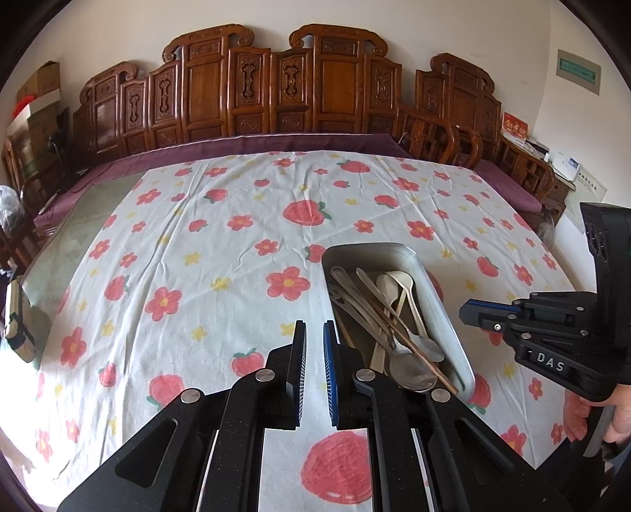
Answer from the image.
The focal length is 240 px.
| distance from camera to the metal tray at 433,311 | 9.7 in |
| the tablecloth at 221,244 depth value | 13.9 in |
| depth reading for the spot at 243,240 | 14.3 in |
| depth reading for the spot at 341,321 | 10.4 in |
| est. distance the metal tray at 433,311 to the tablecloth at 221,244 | 12.2 in |
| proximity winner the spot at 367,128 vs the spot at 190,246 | the spot at 190,246 |
